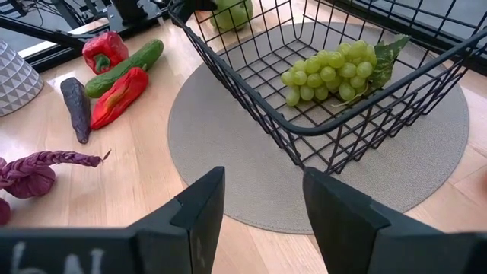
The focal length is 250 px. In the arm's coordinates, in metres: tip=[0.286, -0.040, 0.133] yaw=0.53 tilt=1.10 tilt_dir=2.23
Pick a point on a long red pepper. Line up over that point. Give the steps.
Long red pepper: pixel (127, 88)
Going straight down, the gripper lands at: (295, 260)
Error right in the picture ≈ -0.231 m
Error up in the picture ≈ 0.259 m
Picture right, in the arm's axes = (cos(yaw), sin(yaw)) = (cos(0.53), sin(0.53)) = (0.863, 0.506)
Picture up, in the arm's axes = (-sin(yaw), cos(yaw)) = (-0.506, 0.863)
Move = error right * picture right + error up * picture up = -0.231 * (0.863, 0.506) + 0.259 * (-0.506, 0.863) = (-0.330, 0.107) m
Goal = tip + move = (0.286, -0.040) + (-0.330, 0.107) = (-0.044, 0.067) m
Distance to move = sqrt((-0.330)^2 + 0.107^2) = 0.347 m
Already lined up (within 0.02 m)? 0.347 >= 0.02, so no
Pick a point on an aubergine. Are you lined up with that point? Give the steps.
Aubergine: pixel (77, 100)
Going straight down, the gripper lands at: (295, 260)
Error right in the picture ≈ -0.319 m
Error up in the picture ≈ 0.252 m
Picture right, in the arm's axes = (cos(yaw), sin(yaw)) = (cos(0.53), sin(0.53)) = (0.863, 0.506)
Picture up, in the arm's axes = (-sin(yaw), cos(yaw)) = (-0.506, 0.863)
Move = error right * picture right + error up * picture up = -0.319 * (0.863, 0.506) + 0.252 * (-0.506, 0.863) = (-0.403, 0.056) m
Goal = tip + move = (0.286, -0.040) + (-0.403, 0.056) = (-0.117, 0.016) m
Distance to move = sqrt((-0.403)^2 + 0.056^2) = 0.407 m
Lined up (within 0.02 m)? 0.407 >= 0.02, so no
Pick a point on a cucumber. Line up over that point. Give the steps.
Cucumber: pixel (144, 57)
Going straight down, the gripper lands at: (295, 260)
Error right in the picture ≈ -0.222 m
Error up in the picture ≈ 0.342 m
Picture right, in the arm's axes = (cos(yaw), sin(yaw)) = (cos(0.53), sin(0.53)) = (0.863, 0.506)
Picture up, in the arm's axes = (-sin(yaw), cos(yaw)) = (-0.506, 0.863)
Move = error right * picture right + error up * picture up = -0.222 * (0.863, 0.506) + 0.342 * (-0.506, 0.863) = (-0.365, 0.183) m
Goal = tip + move = (0.286, -0.040) + (-0.365, 0.183) = (-0.079, 0.143) m
Distance to move = sqrt((-0.365)^2 + 0.183^2) = 0.408 m
Already lined up (within 0.02 m)? 0.408 >= 0.02, so no
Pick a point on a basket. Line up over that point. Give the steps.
Basket: pixel (249, 46)
Going straight down, the gripper lands at: (295, 260)
Error right in the picture ≈ -0.035 m
Error up in the picture ≈ 0.350 m
Picture right, in the arm's axes = (cos(yaw), sin(yaw)) = (cos(0.53), sin(0.53)) = (0.863, 0.506)
Picture up, in the arm's axes = (-sin(yaw), cos(yaw)) = (-0.506, 0.863)
Move = error right * picture right + error up * picture up = -0.035 * (0.863, 0.506) + 0.350 * (-0.506, 0.863) = (-0.207, 0.284) m
Goal = tip + move = (0.286, -0.040) + (-0.207, 0.284) = (0.079, 0.244) m
Distance to move = sqrt((-0.207)^2 + 0.284^2) = 0.351 m
Already lined up (within 0.02 m)? 0.351 >= 0.02, so no
